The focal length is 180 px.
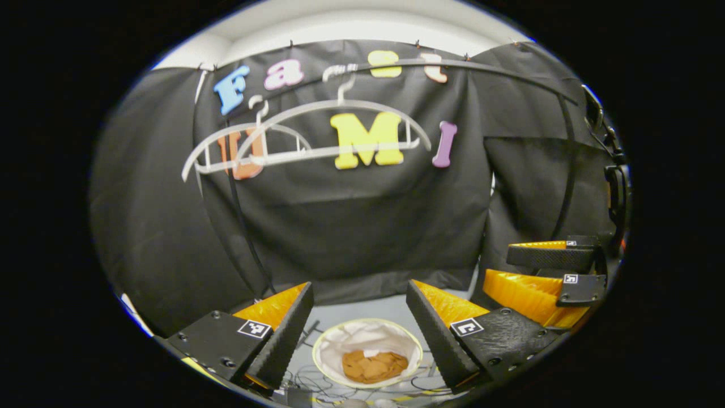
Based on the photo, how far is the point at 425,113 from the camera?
0.70m

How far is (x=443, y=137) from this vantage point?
2.419 feet

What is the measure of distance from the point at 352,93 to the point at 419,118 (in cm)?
32.8

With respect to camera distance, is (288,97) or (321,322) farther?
(321,322)

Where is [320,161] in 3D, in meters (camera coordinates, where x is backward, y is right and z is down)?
(-0.730, -0.175, -0.227)

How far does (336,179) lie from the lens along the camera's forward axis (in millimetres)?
762

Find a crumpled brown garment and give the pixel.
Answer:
[374,365]

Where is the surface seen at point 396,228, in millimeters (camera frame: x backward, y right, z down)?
(-879, 174, 114)

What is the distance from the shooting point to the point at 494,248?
0.88m

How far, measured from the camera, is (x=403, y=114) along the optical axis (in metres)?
0.69

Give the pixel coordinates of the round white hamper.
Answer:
(331, 354)

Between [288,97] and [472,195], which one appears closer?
[288,97]

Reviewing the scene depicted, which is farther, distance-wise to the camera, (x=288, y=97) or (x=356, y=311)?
(x=356, y=311)

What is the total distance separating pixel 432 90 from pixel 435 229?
82.3 cm

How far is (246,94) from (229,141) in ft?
0.92

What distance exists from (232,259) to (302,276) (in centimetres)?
44.9

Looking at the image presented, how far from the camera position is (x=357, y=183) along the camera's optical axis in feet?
2.55

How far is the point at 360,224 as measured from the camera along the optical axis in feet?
2.75

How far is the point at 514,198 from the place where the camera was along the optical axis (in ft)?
2.33
